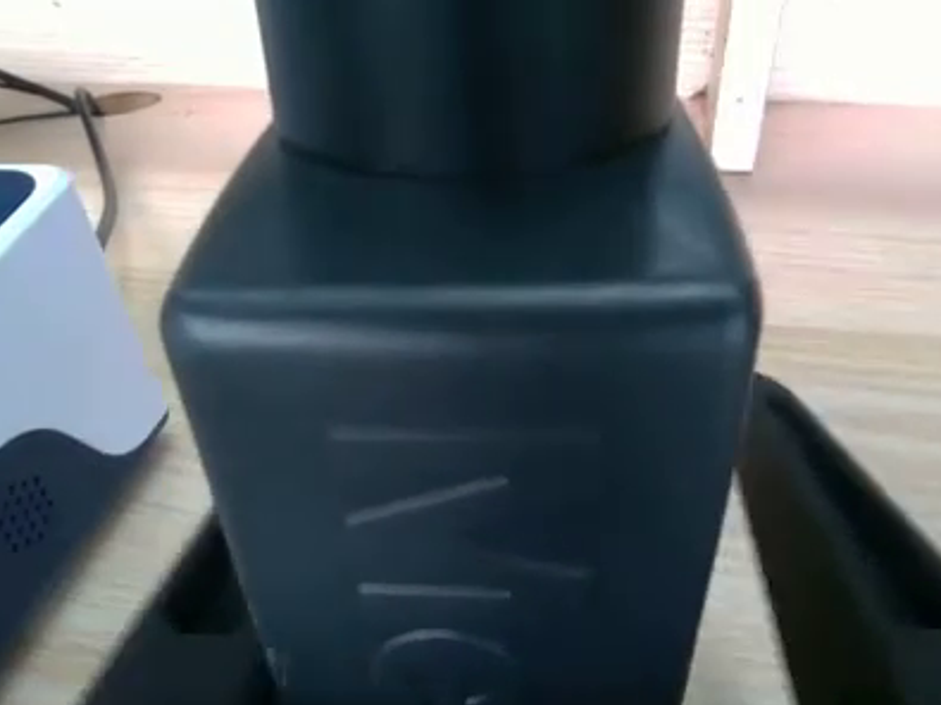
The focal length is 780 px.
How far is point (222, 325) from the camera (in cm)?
5.1
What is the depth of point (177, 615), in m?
0.083
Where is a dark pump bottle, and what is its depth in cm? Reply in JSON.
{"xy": [463, 310], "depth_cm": 5.0}
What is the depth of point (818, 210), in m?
0.278
